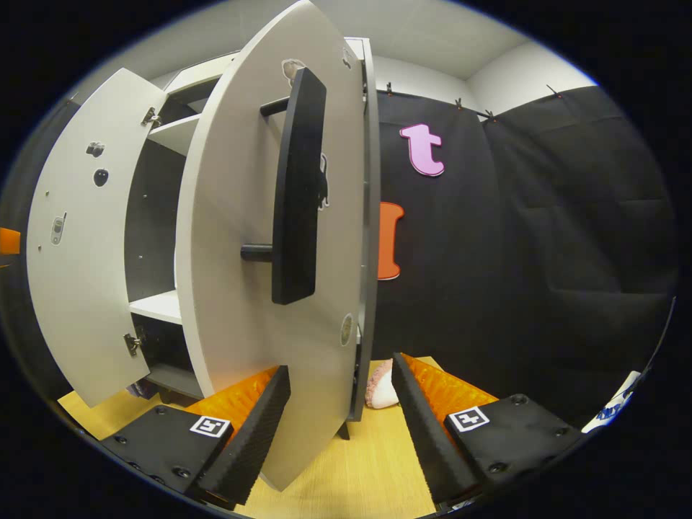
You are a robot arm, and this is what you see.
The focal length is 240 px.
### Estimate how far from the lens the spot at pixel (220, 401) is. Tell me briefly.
About 3.2 inches from the camera.

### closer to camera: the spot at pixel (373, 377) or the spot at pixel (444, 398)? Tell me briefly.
The spot at pixel (444, 398), by the look of it.

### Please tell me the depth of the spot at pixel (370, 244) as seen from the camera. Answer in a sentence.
I'd say 13.1 inches.

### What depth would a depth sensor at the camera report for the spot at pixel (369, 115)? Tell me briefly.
Around 12.7 inches.

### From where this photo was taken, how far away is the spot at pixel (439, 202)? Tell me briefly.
35.9 inches, roughly.

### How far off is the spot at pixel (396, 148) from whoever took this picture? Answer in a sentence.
It's roughly 35.4 inches from the lens.

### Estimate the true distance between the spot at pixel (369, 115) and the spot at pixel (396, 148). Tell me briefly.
Straight line: 26.2 inches.

